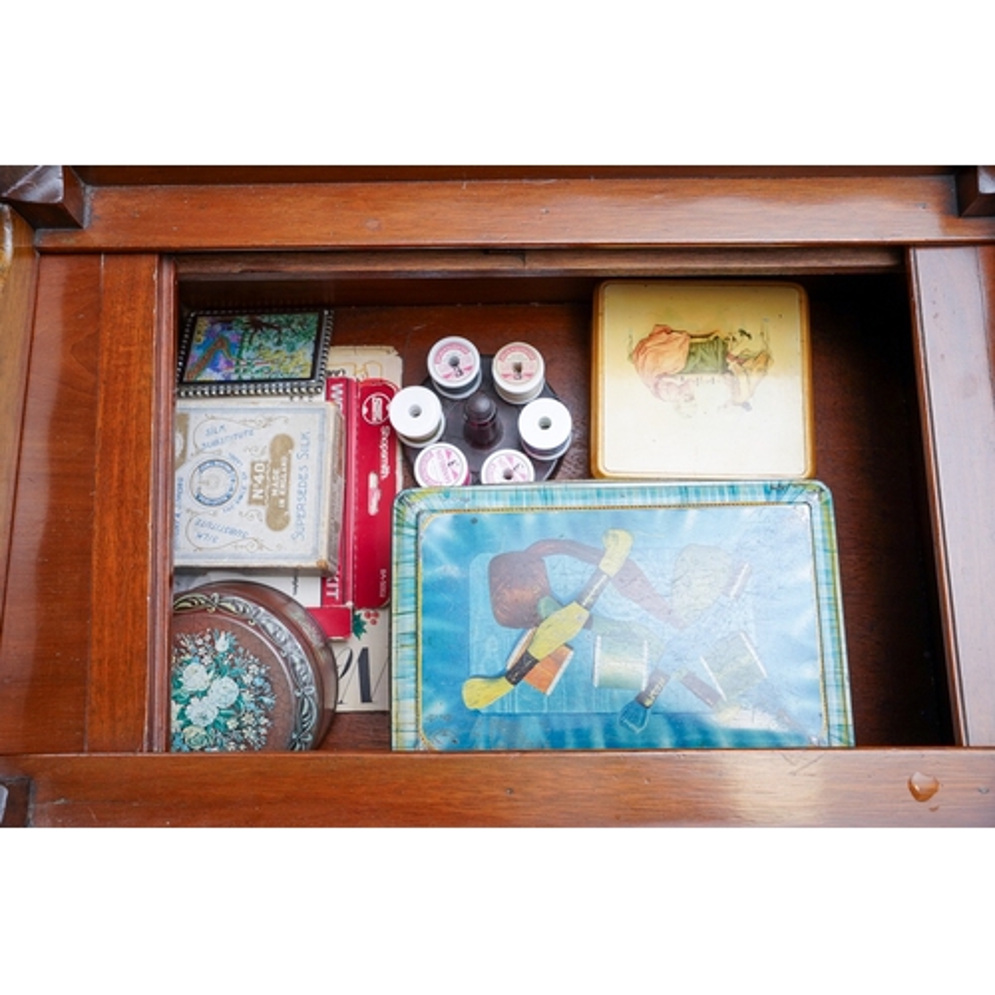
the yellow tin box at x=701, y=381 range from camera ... 780mm
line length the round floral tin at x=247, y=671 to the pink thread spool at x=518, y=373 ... 218mm
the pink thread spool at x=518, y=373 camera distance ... 789mm
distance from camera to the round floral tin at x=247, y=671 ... 721mm
